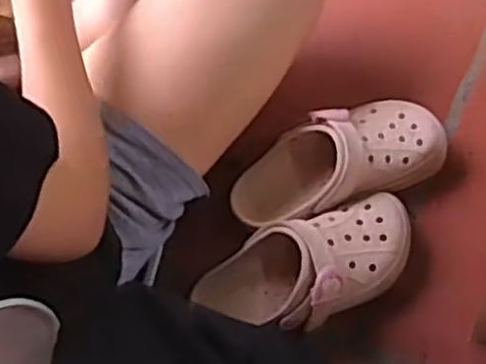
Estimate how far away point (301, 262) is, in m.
0.751
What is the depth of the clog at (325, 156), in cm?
83.7
